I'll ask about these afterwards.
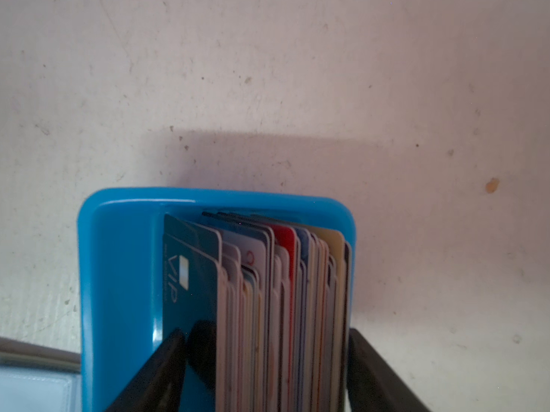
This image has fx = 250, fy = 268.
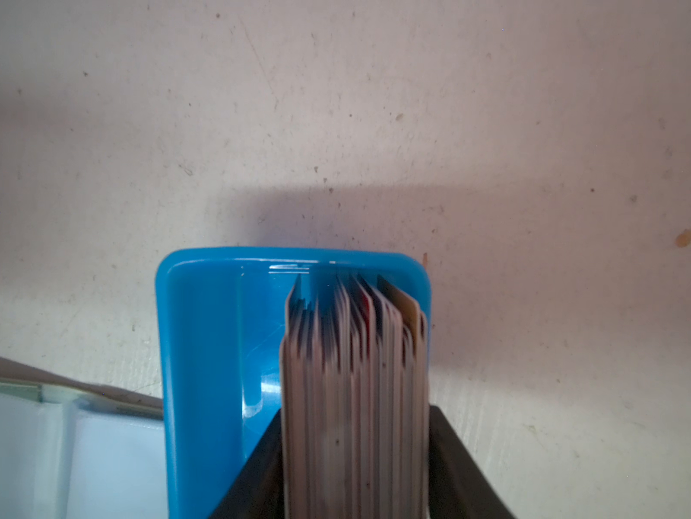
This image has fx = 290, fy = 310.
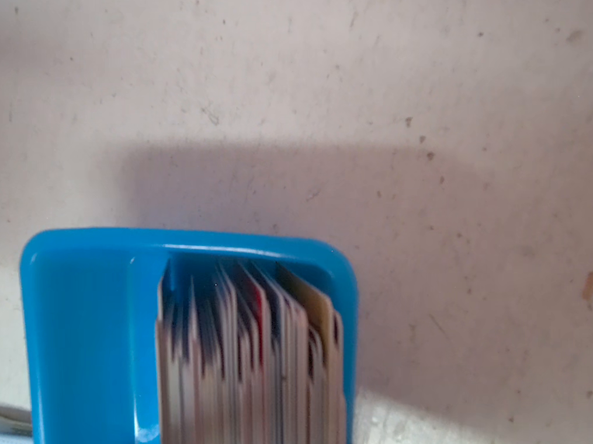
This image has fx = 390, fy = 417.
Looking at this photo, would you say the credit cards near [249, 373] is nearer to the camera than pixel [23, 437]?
Yes.
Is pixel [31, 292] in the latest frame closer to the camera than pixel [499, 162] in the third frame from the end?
Yes.
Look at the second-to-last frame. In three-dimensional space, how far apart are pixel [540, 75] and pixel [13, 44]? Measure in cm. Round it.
25
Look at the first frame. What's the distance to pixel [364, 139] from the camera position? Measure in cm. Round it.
13
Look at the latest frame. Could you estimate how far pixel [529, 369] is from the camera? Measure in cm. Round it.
12
